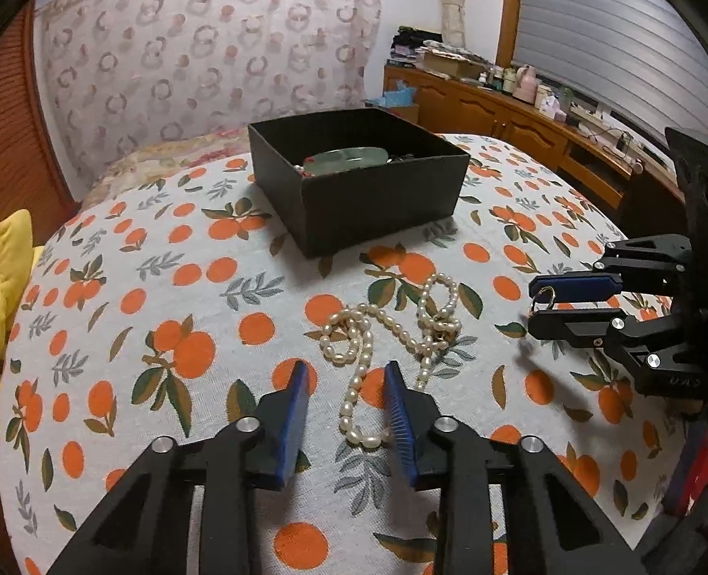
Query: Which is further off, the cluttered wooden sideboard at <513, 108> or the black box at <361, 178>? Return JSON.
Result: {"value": "cluttered wooden sideboard"}
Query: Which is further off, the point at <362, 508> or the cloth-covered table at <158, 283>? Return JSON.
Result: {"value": "cloth-covered table at <158, 283>"}
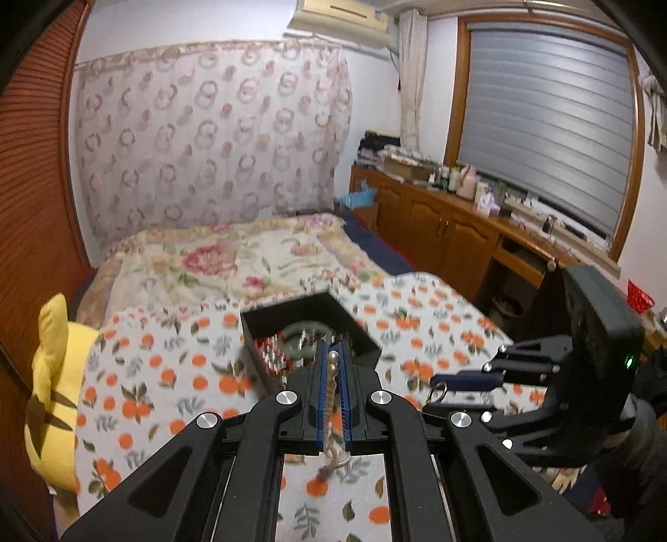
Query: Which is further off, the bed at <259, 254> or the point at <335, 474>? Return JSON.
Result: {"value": "bed at <259, 254>"}
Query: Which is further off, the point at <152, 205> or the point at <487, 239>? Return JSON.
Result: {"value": "point at <152, 205>"}
